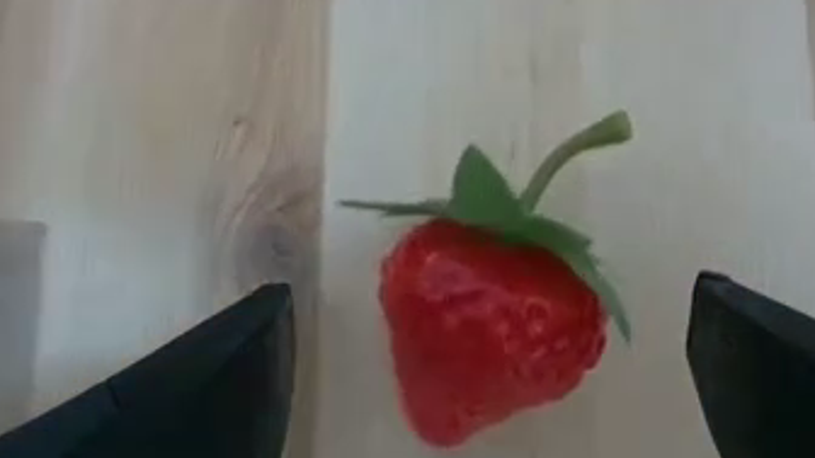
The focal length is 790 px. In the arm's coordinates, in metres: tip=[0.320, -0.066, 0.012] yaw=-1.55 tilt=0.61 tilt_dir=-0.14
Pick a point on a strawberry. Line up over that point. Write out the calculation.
Strawberry: pixel (486, 311)
Spot straight below the gripper: (488, 314)
Error right in the image ≈ -0.002 m
Error up in the image ≈ 0.000 m
Image right, in the arm's axes = (cos(yaw), sin(yaw)) = (cos(-1.55), sin(-1.55)) = (0.021, -1.000)
Image up, in the arm's axes = (-sin(yaw), cos(yaw)) = (1.000, 0.021)
Move = error right × image right + error up × image up = -0.002 × (0.021, -1.000) + 0.000 × (1.000, 0.021) = (0.000, 0.002) m
New position = tip + move = (0.320, -0.066) + (0.000, 0.002) = (0.320, -0.064) m
Length of the move = √(0.000² + 0.002²) = 0.002 m
Lined up to begin with (within 0.02 m)? 0.002 < 0.02, so yes
